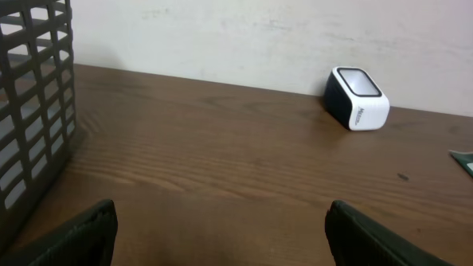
Counting only the direction the gripper points, the basket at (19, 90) is ahead of the jaw tips by 136 millimetres.
To center the basket on the tool axis, the gripper moves 170 millimetres to the left and 1 millimetre up.
